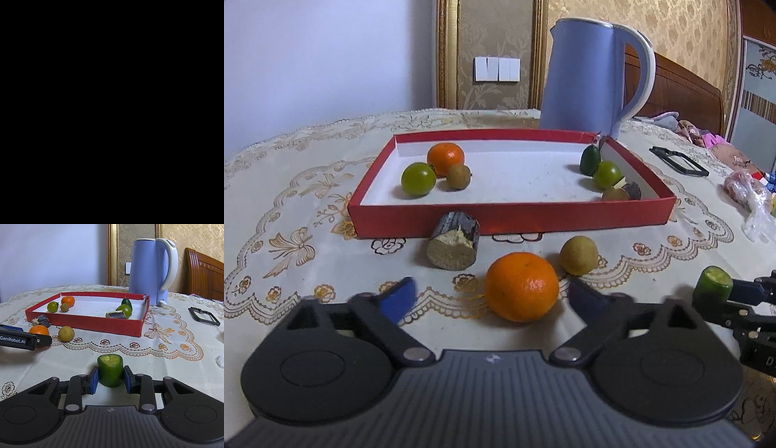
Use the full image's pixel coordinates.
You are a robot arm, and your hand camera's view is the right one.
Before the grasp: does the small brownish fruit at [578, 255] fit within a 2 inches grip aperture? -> yes
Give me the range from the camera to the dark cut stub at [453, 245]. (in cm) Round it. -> about 17 centimetres
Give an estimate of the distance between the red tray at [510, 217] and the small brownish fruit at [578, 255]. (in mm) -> about 64 millimetres
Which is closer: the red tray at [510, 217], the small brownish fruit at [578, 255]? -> the small brownish fruit
